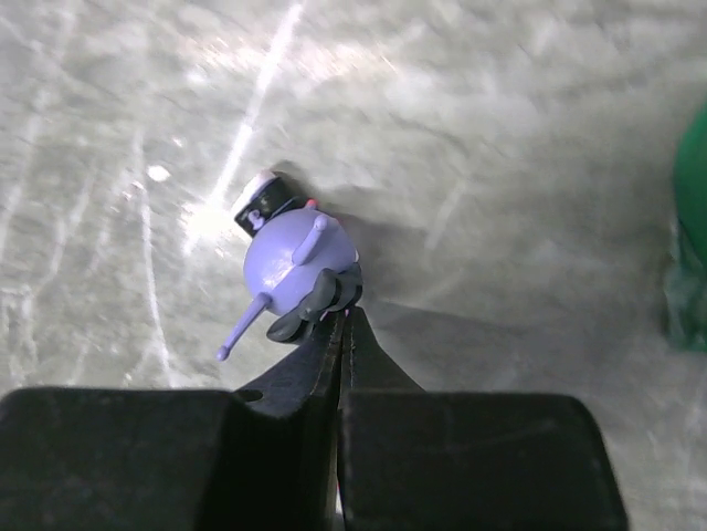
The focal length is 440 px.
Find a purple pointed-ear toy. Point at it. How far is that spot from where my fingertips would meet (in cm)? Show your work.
Where the fingertips would meet: at (346, 317), depth ≈ 14.9 cm
Purple pointed-ear toy: at (301, 242), depth ≈ 13.1 cm
Ahead = object depth − fingertip depth = 13.1 − 14.9 = -1.8 cm
Right of the fingertips ≈ -1.3 cm
Down from the fingertips ≈ -2.5 cm
Total distance = √(ahead² + right² + down²) = √((-1.8)² + (-1.3)² + (-2.5)²) = 3.3 cm
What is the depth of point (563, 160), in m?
0.134
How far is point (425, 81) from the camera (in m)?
0.136
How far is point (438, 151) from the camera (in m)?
0.141
